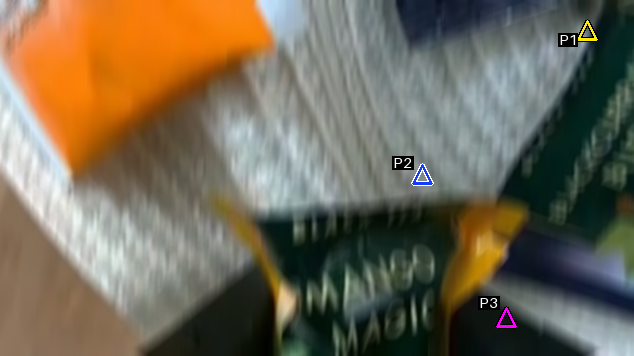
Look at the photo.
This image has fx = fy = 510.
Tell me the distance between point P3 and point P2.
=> 2.7 cm
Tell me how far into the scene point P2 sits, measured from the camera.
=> 9.0 cm
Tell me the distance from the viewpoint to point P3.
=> 7.9 cm
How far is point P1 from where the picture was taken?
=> 8.3 cm
